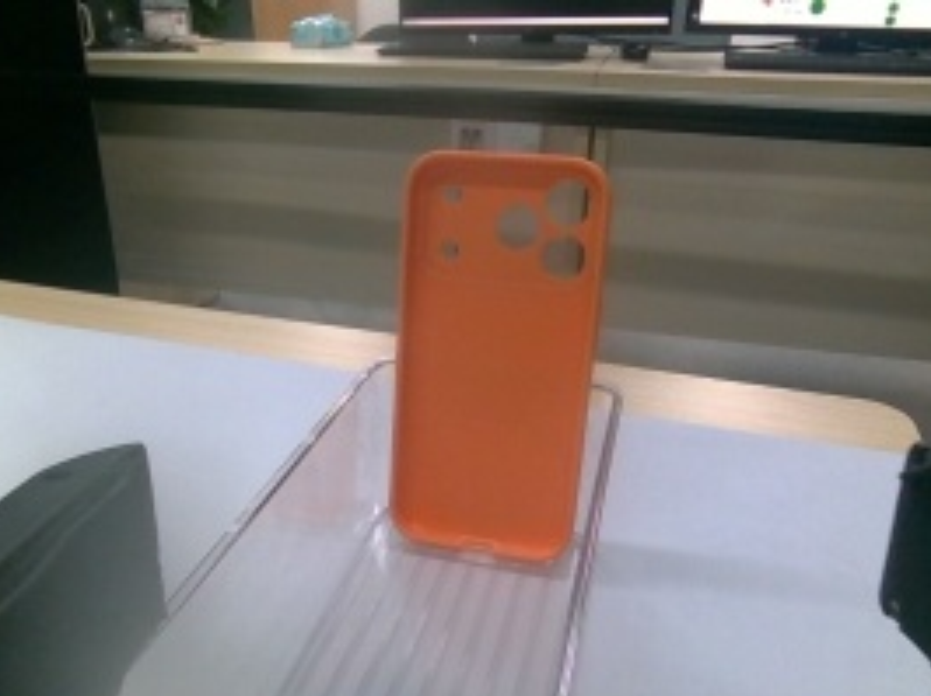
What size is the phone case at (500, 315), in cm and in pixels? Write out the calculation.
Real span ≈ 15.3 cm
Endpoints: (487, 550), (509, 155)
Span in the image = sqrt((509 - 487)^2 + (550 - 155)^2) = 396 px
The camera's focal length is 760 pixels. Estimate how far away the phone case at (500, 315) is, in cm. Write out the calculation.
Depth = focal length * real span / span in the image = 760 * 15.3 / 396 = 29.4 cm
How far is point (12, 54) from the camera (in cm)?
122.2
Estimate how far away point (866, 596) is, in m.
0.292
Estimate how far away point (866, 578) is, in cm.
30.1
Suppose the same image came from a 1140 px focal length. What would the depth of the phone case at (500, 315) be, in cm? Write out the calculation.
Depth = focal length * real span / span in the image = 1140 * 15.3 / 396 = 44.0 cm
